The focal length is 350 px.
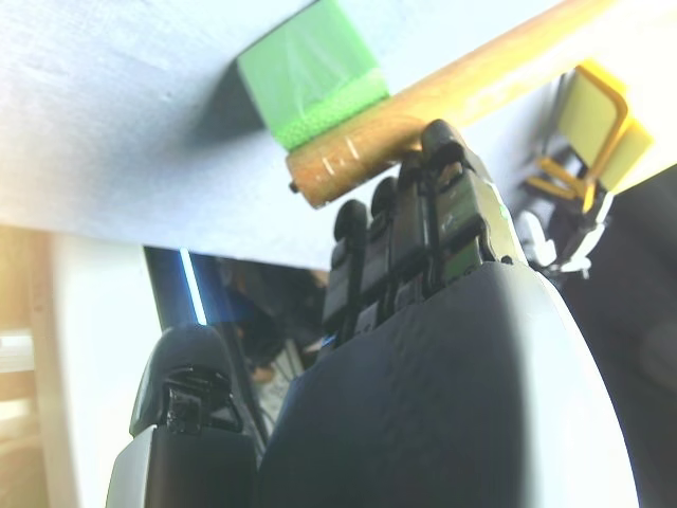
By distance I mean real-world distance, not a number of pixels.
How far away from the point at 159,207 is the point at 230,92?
0.327ft

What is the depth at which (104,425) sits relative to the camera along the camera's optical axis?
0.42m

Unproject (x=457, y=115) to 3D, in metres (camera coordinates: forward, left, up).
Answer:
(0.145, -0.040, 0.064)

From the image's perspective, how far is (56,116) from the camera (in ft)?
0.52

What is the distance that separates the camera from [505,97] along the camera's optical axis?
14.5 centimetres

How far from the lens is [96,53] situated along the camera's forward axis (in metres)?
0.14

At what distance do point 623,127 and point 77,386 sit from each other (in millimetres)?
647

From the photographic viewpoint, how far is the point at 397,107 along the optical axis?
0.476 feet

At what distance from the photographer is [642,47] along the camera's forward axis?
285 mm

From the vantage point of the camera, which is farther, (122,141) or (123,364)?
(123,364)

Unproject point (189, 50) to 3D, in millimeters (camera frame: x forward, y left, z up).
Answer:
(159, 79, 102)

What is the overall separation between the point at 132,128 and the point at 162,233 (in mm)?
98

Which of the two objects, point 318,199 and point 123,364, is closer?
point 318,199

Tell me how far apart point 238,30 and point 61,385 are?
491mm

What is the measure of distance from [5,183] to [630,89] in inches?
16.70

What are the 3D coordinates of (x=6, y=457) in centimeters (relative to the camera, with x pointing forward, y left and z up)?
(43.3, 46.0, -24.3)

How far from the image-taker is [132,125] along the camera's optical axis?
180 mm

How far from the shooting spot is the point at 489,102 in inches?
5.70

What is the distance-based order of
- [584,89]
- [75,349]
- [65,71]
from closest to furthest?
[65,71]
[584,89]
[75,349]

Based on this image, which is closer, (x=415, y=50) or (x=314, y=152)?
(x=314, y=152)

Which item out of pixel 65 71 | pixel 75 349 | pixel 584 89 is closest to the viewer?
pixel 65 71

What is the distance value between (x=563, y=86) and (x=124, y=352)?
24.03 inches

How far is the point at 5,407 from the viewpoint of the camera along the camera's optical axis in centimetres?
45.3
